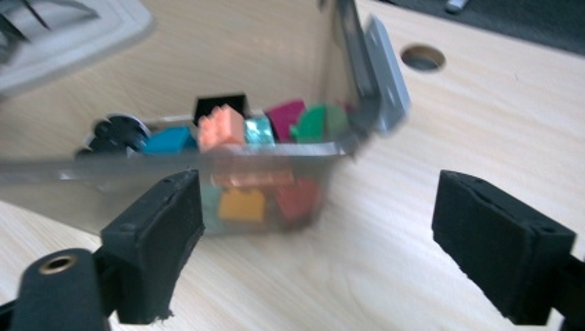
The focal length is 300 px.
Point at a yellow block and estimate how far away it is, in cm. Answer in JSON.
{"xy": [242, 203], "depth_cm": 18.5}
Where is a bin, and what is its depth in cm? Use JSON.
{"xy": [283, 50], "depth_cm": 36.1}
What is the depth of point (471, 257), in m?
0.079
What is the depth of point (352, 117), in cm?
13.3
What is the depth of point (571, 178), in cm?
25.1
